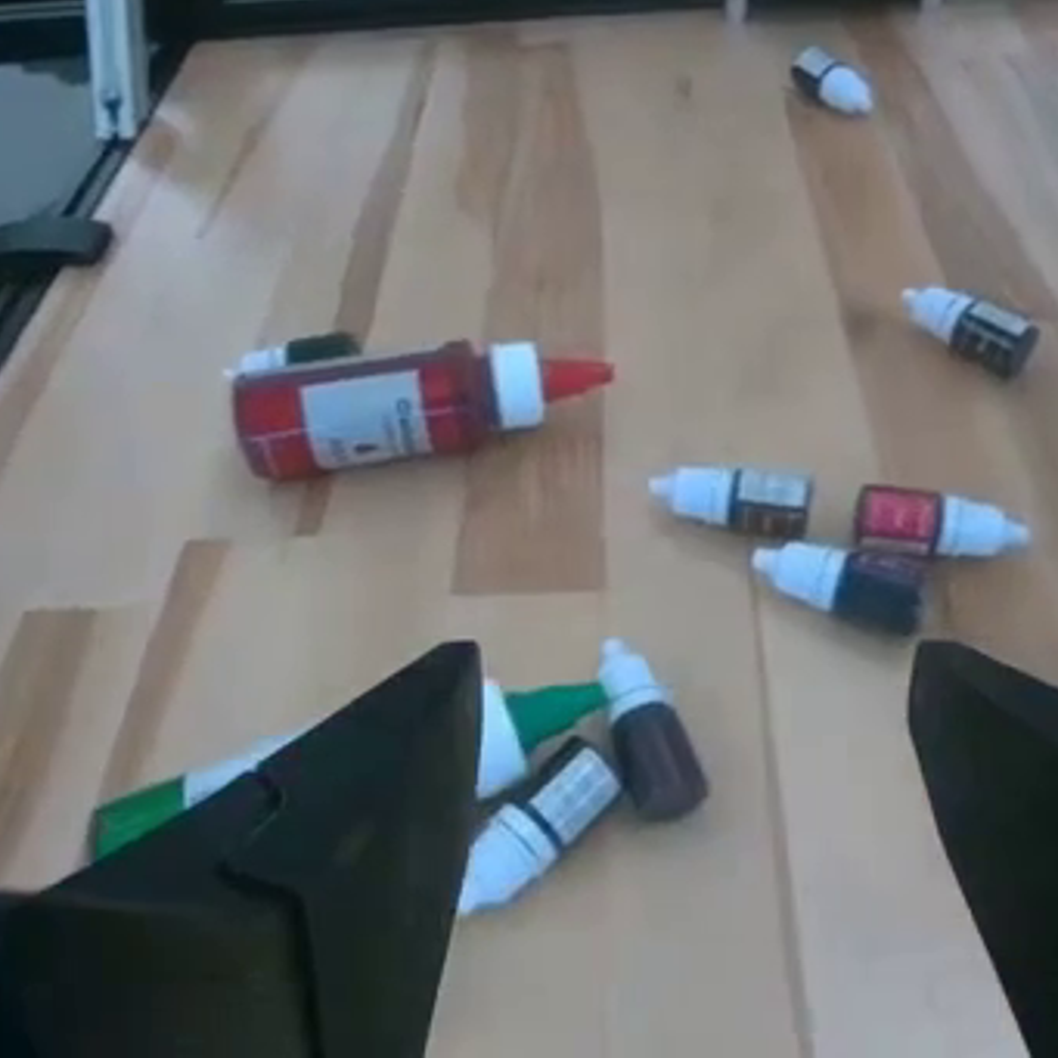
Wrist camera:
Wedging a spacer between the dark food coloring bottle at <857, 581> and the red bottle at <355, 411>, should it be placed just right or left of the red bottle at <355, 411> in the image? -> Right
To grab the red bottle at <355, 411> from the side while staying clear of the dark food coloring bottle at <857, 581>, approach from its right or left side, camera's view? -> Left
